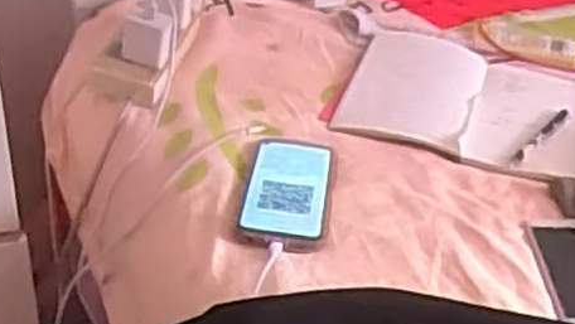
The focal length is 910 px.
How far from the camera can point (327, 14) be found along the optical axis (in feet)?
3.62

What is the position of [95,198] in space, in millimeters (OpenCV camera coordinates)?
(-195, 37, 924)

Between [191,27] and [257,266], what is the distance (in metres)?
0.40

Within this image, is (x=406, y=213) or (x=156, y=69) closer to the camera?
(x=406, y=213)

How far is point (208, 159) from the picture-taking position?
859 mm

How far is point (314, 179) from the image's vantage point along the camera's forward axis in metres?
0.83

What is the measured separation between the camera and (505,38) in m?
1.10

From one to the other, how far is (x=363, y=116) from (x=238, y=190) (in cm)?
17.2

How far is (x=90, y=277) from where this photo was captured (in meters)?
0.88

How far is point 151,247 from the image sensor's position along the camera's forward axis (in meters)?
0.81

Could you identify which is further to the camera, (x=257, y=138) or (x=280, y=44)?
(x=280, y=44)

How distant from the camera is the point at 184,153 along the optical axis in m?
0.87

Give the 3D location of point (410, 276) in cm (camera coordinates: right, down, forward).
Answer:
(9.9, 9.3, 73.2)

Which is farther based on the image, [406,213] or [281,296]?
[406,213]

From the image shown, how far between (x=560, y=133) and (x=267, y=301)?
0.41m

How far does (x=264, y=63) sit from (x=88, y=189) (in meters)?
0.23

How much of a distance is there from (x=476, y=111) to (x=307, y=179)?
0.725 ft

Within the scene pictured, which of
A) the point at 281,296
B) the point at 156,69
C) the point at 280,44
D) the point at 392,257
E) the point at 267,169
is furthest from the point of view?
the point at 280,44

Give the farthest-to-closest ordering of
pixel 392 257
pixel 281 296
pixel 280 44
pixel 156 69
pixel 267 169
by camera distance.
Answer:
pixel 280 44 → pixel 156 69 → pixel 267 169 → pixel 392 257 → pixel 281 296

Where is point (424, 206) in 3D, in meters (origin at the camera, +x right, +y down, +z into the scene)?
(0.125, 0.040, 0.833)

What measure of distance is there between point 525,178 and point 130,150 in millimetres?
385

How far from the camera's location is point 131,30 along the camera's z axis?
3.049 feet

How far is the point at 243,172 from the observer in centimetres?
85.6
